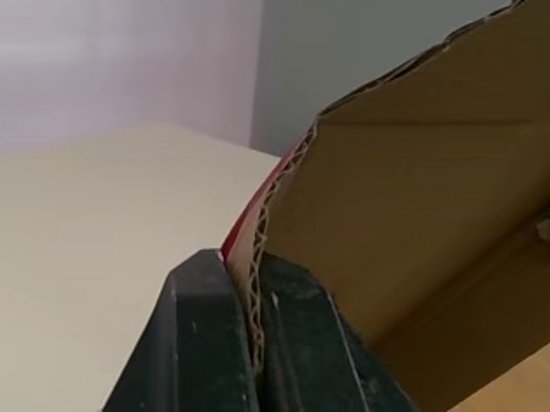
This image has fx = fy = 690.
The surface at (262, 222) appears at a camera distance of 87 millimetres.
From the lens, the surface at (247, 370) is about 66 millimetres away.
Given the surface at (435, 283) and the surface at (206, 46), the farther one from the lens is the surface at (206, 46).
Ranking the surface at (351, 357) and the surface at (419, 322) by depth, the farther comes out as the surface at (419, 322).
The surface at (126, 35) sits 848 millimetres from the camera.
